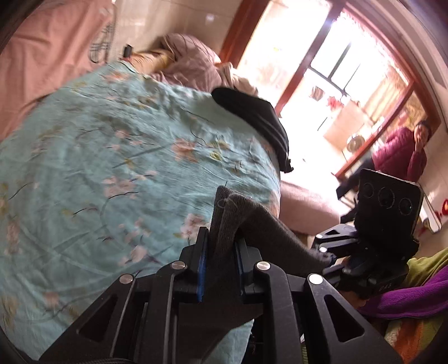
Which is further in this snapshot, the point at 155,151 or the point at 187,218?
the point at 155,151

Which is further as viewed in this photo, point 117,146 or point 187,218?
point 117,146

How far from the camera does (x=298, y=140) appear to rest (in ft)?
8.612

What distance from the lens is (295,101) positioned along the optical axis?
2834 millimetres

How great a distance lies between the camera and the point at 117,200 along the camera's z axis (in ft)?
0.782

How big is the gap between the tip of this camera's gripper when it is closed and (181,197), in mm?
161

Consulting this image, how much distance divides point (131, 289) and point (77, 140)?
0.353 metres

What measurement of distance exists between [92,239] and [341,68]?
3.877 m

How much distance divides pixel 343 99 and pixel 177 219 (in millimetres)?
3870

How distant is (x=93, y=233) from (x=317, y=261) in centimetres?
27.7

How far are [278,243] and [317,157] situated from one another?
298.3 centimetres

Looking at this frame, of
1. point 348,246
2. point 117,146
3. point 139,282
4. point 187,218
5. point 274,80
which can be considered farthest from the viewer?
point 274,80

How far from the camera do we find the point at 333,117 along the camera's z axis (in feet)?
9.395

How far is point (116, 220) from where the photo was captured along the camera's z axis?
22.1 centimetres

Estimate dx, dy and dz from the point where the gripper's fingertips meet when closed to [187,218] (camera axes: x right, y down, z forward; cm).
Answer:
(-5.0, 1.0, 13.0)

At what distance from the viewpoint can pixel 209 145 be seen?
1.197ft

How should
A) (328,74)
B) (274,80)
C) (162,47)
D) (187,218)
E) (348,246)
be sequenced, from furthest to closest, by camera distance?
(328,74) > (274,80) > (162,47) > (187,218) > (348,246)

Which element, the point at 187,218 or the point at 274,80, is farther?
the point at 274,80

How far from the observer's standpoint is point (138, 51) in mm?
787

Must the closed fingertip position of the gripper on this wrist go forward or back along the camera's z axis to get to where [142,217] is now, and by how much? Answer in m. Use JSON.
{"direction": "forward", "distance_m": 0.107}

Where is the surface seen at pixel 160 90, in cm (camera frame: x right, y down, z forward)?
(-17.7, -28.8, 42.9)

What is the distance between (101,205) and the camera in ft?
0.732

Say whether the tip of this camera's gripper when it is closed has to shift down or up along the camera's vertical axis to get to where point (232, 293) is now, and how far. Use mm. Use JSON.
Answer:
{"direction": "down", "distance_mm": 47}

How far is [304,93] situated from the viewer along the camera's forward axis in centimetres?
268.6

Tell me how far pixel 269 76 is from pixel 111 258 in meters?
2.045

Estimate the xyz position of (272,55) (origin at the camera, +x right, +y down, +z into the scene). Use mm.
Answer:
(564, -1424, 1385)

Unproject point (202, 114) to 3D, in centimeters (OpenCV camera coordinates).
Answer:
(-4.6, -19.5, 42.8)
